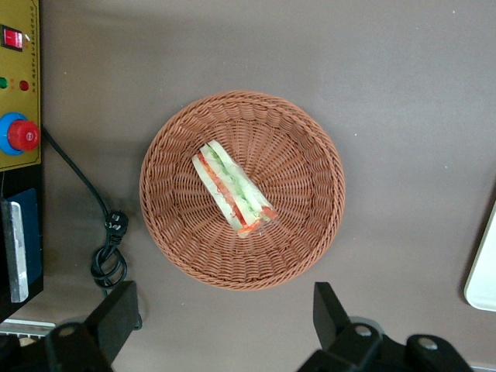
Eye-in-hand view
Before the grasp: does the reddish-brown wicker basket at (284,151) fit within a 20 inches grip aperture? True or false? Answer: True
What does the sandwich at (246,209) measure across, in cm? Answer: About 5.1 centimetres
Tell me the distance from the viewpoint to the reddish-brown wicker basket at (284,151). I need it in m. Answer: About 0.453 metres
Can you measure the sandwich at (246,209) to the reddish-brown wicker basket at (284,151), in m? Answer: About 0.132 metres
